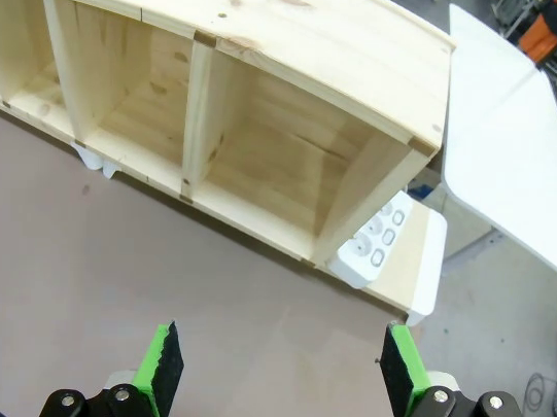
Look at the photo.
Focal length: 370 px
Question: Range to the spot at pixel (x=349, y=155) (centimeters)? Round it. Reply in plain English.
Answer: The depth of the spot at pixel (x=349, y=155) is 58 cm.

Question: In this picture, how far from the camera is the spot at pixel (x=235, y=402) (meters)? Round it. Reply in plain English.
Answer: The estimated depth of the spot at pixel (x=235, y=402) from the camera is 0.45 m.

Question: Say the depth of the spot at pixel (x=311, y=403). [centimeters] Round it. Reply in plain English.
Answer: The spot at pixel (x=311, y=403) is at a depth of 47 cm.

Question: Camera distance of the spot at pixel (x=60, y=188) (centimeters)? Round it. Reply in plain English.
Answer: Relative to the camera, the spot at pixel (x=60, y=188) sits at a depth of 52 cm.

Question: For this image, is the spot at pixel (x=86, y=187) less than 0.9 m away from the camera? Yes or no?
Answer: yes

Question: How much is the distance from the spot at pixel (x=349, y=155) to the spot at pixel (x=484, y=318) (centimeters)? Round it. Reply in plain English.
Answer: The direct distance between the spot at pixel (x=349, y=155) and the spot at pixel (x=484, y=318) works out to 167 cm.

